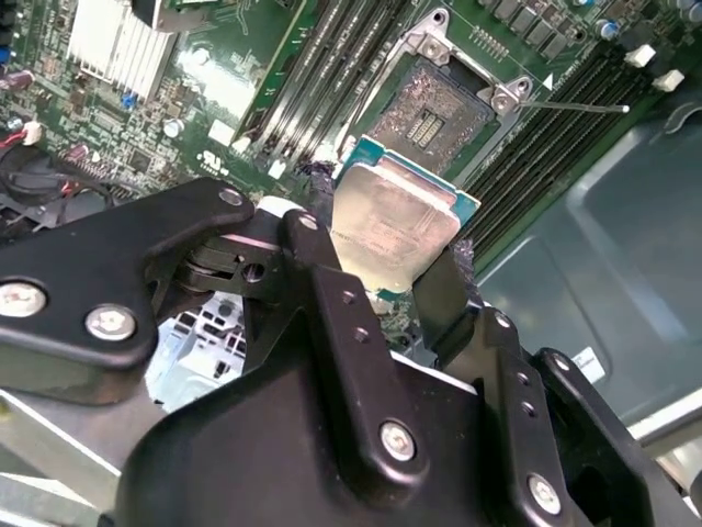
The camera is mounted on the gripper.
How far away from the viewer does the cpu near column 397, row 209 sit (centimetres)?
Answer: 14.0 cm
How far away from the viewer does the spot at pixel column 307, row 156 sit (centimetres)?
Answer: 25.3 cm
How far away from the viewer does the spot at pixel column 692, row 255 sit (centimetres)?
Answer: 16.9 cm
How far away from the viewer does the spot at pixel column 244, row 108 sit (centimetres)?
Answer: 24.4 cm
